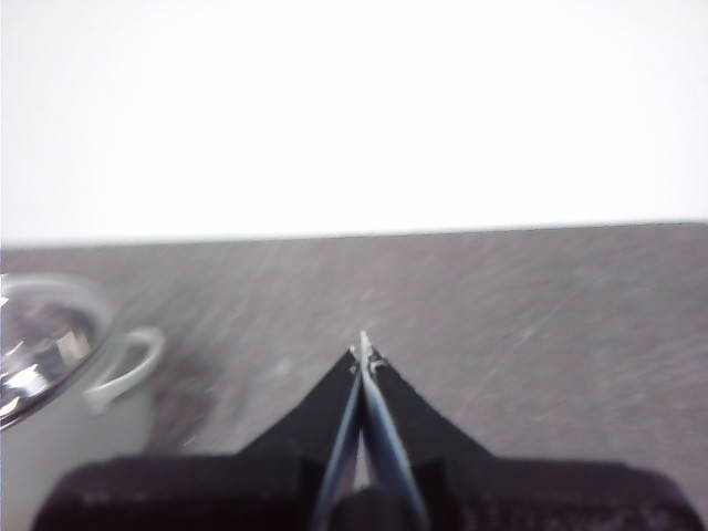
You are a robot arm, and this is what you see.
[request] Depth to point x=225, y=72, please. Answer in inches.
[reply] Maybe 28.2 inches.
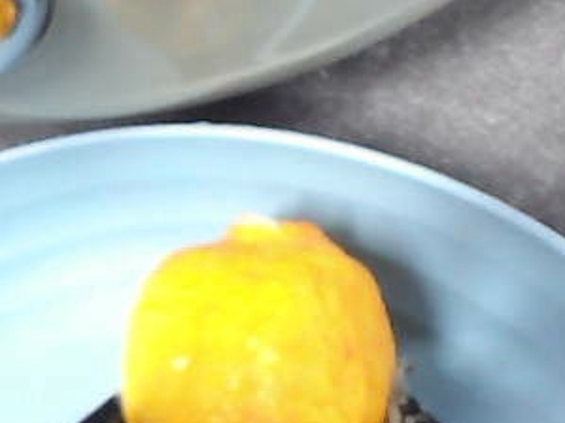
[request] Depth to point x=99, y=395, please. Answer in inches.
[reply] Maybe 5.7 inches.
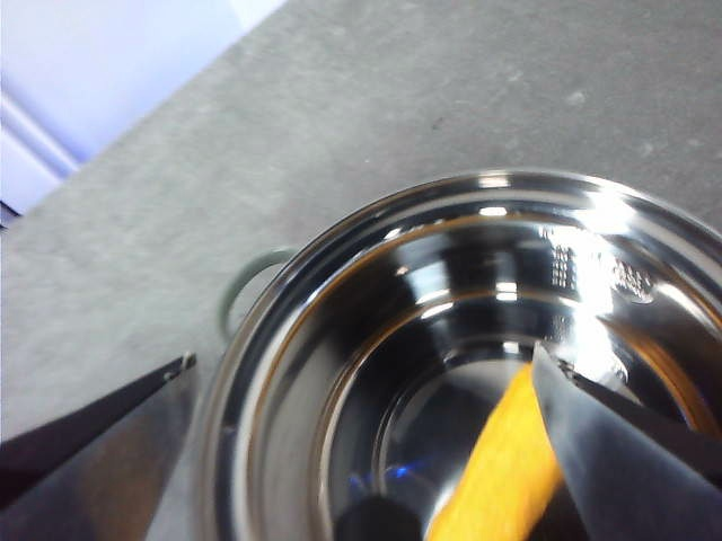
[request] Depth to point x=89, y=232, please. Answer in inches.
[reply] Maybe 20.9 inches.
